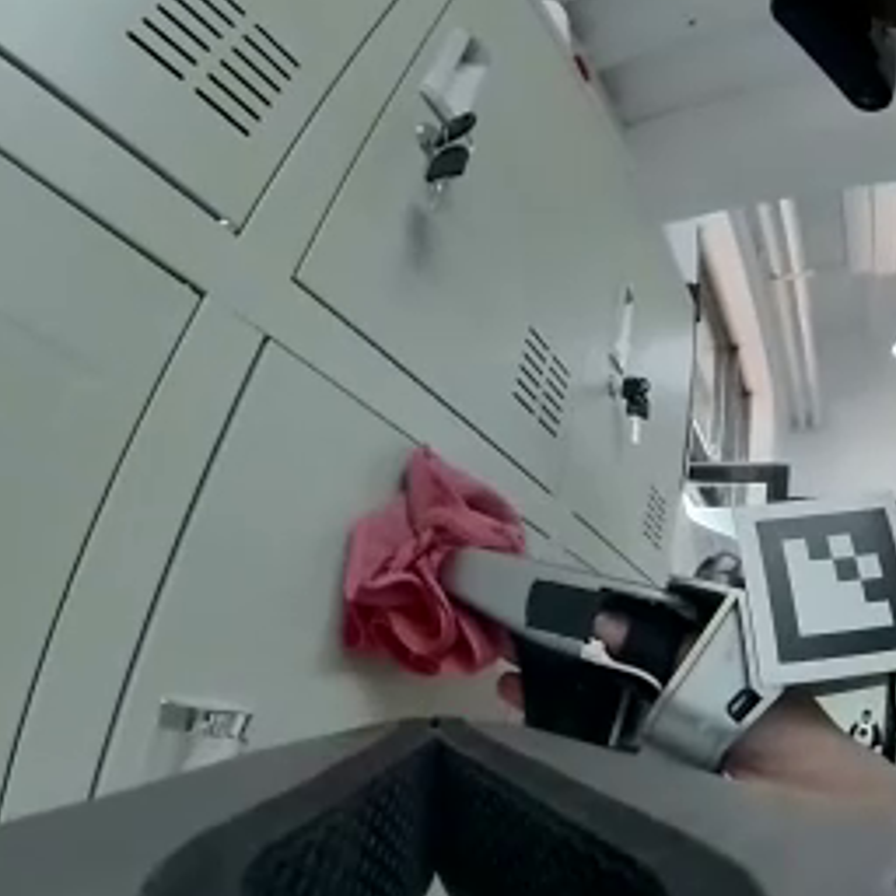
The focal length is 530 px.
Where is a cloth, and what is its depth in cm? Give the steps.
Location: (421, 572)
Opposite edges: (417, 675), (446, 463)
Size in the image = √((446 - 417)² + (675 - 463)²) = 214 px
Real size ≈ 10.4 cm
Depth = focal length × real size / size in the image = 530 × 10.4 / 214 = 25.8 cm
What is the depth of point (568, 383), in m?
0.42
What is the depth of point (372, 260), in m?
0.26
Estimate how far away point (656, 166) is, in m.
1.39
